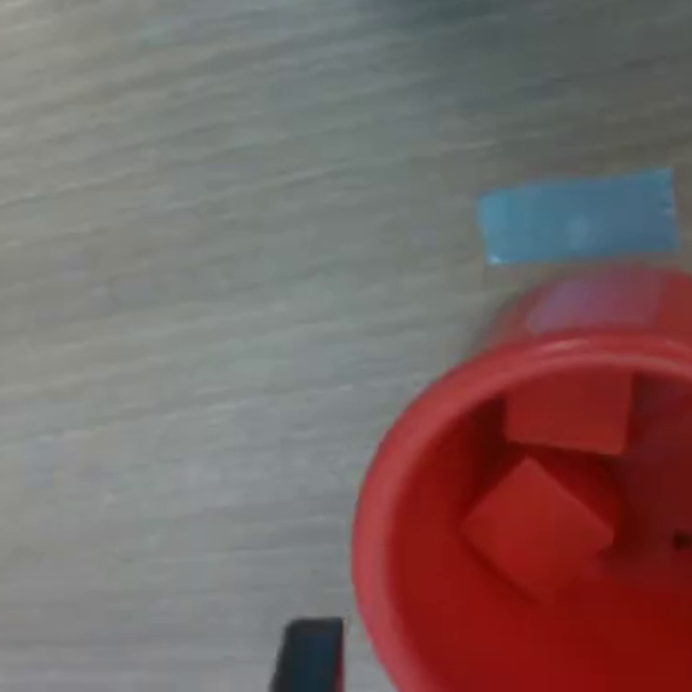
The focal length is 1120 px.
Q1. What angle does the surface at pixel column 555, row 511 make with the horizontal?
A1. 5°.

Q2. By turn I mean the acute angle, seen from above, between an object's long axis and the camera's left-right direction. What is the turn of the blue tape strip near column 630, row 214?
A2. 11°.

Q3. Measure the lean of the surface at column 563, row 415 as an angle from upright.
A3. 89°.

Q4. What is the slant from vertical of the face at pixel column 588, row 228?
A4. 90°.

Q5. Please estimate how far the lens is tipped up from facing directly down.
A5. 27°.

